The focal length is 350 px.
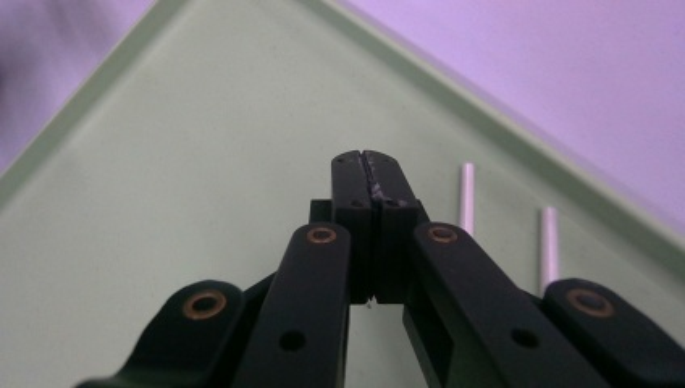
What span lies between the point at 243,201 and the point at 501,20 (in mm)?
123

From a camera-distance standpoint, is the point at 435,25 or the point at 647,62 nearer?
the point at 647,62

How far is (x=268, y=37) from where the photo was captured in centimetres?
16.5

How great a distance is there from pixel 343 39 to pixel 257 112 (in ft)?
0.159

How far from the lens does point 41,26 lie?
0.839 feet

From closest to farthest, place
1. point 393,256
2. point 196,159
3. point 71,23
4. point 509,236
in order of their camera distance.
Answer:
1. point 393,256
2. point 509,236
3. point 196,159
4. point 71,23

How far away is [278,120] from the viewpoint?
151mm

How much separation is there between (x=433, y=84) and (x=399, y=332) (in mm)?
84

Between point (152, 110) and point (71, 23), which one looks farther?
point (71, 23)

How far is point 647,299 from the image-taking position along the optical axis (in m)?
0.092

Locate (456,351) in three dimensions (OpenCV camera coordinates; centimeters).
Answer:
(1.9, 2.6, 5.8)

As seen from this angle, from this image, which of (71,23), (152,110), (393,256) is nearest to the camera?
(393,256)

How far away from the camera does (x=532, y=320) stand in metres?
0.053

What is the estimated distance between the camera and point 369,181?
0.092 m

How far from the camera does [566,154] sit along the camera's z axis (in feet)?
0.362

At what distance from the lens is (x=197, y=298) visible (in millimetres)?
61

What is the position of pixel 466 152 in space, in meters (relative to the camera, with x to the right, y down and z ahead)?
(0.042, -0.014, 0.118)

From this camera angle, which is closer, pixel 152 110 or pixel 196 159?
pixel 196 159

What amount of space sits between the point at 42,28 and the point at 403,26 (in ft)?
0.893

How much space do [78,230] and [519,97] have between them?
0.213 metres

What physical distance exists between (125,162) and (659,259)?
0.217 metres

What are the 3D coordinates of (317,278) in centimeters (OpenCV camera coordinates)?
(-0.4, 1.5, 6.3)

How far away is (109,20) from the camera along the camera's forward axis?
22.7 cm
